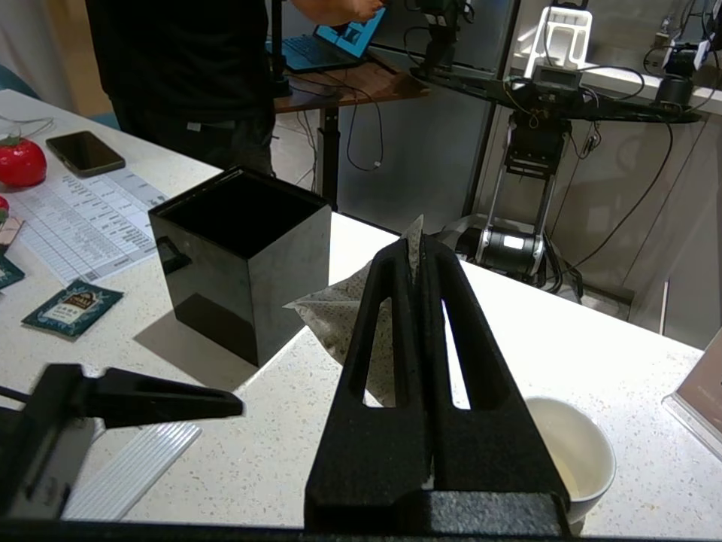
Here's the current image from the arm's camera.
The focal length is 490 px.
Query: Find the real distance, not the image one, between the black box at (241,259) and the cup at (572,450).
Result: distance from the black box at (241,259) to the cup at (572,450) is roughly 32.8cm
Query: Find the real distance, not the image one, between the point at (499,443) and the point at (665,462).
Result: distance from the point at (499,443) to the point at (665,462) is roughly 50.1cm
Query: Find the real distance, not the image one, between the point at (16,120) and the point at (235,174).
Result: distance from the point at (16,120) to the point at (235,174) is roughly 70.3cm
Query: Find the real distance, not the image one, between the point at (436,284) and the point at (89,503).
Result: distance from the point at (436,284) to the point at (89,503) is roughly 44.3cm
